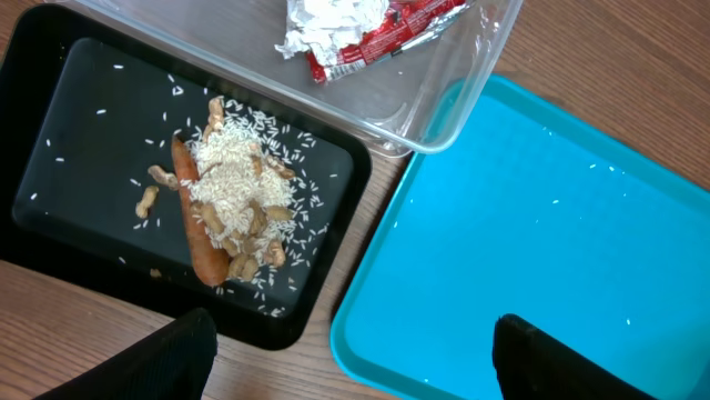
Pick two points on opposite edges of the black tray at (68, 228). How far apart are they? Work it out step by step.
Real size ~ 19.7 cm
Edge pixels: (109, 293), (205, 73)
Size in pixels = sqrt((205 - 109)**2 + (293 - 73)**2) = 240 px
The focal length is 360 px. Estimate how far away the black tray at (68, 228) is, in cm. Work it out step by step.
Depth = focal length * real size / size in pixels = 360 * 19.7 / 240 = 29.6 cm
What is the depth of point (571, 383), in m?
0.063
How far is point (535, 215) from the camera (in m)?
0.346
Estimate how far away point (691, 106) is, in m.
0.355
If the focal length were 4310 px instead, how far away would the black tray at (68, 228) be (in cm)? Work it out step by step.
Depth = focal length * real size / size in pixels = 4310 * 19.7 / 240 = 353.8 cm
